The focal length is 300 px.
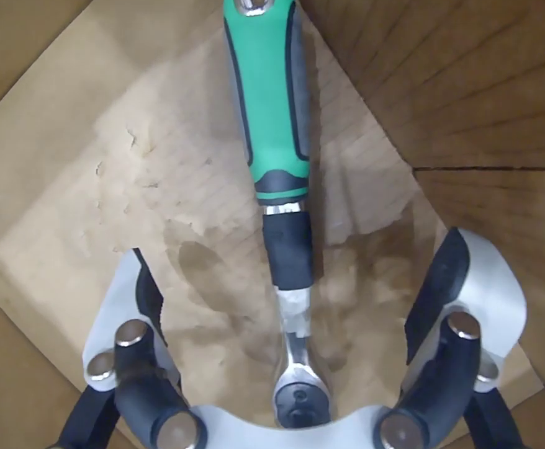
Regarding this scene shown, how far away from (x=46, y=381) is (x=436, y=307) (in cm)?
21.7

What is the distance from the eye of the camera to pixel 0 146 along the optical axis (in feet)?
0.52

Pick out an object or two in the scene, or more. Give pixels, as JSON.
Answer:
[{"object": "green-handled ratchet", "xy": [269, 95]}]

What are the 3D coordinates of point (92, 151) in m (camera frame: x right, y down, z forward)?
(-0.089, -0.035, 0.154)

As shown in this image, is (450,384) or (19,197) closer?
(450,384)

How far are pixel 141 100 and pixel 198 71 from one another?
0.03m

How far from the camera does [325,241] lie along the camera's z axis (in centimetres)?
15.0

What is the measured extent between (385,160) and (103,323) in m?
0.13

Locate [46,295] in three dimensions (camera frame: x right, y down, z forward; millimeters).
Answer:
(-121, 39, 172)

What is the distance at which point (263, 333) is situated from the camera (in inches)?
6.47

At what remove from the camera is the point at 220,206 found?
0.15 m

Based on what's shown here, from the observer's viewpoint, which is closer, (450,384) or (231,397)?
(450,384)

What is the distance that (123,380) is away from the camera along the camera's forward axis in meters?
0.07

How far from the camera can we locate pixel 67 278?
0.17 meters

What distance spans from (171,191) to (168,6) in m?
0.09

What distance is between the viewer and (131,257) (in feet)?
0.36

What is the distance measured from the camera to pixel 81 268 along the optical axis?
167mm
